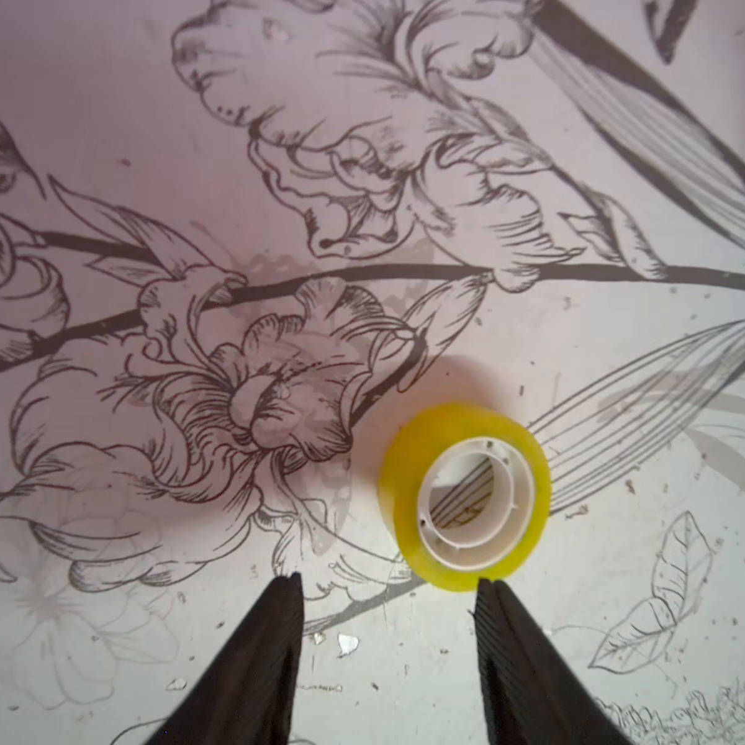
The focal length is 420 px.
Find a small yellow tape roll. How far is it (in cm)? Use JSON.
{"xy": [463, 477], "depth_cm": 13.3}
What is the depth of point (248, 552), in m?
0.118
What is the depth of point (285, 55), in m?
0.108
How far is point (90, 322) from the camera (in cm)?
10.2
